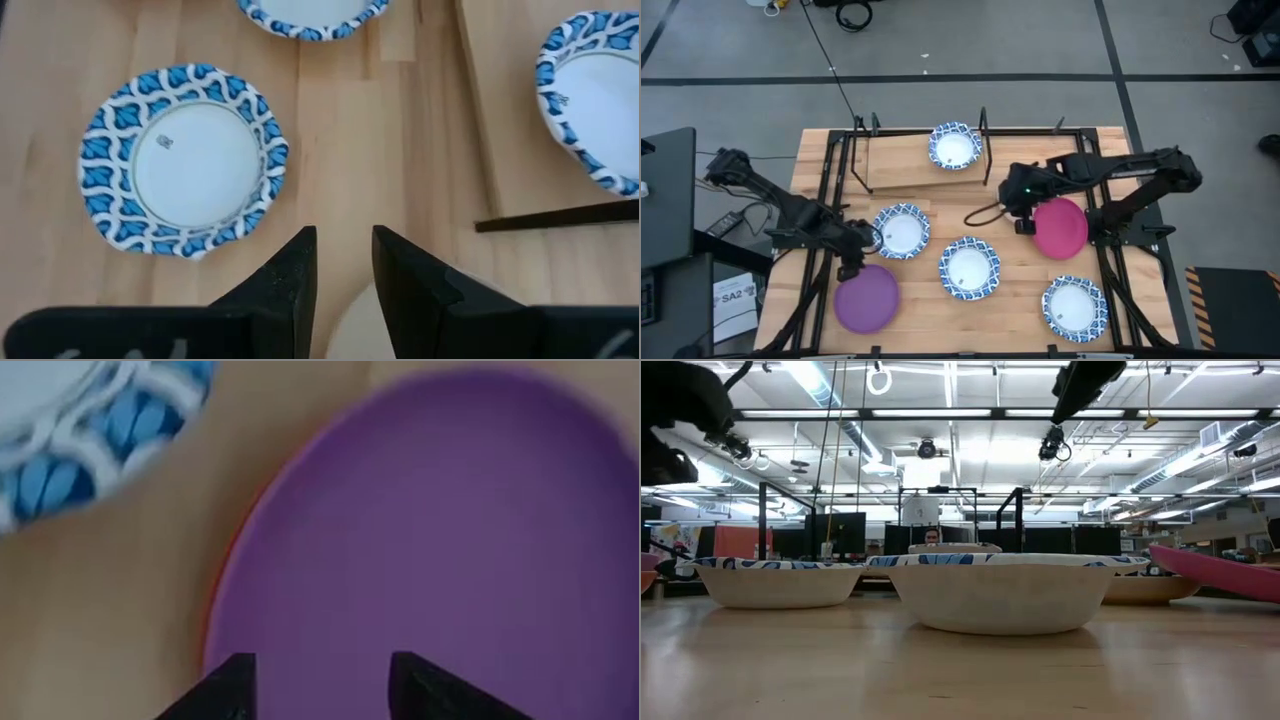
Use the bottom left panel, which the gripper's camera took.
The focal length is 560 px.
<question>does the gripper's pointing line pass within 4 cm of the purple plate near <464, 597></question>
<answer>no</answer>
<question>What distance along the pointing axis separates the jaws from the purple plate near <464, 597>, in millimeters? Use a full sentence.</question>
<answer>The fingertips would draw level with the purple plate near <464, 597> after a forward move of 119 mm.</answer>
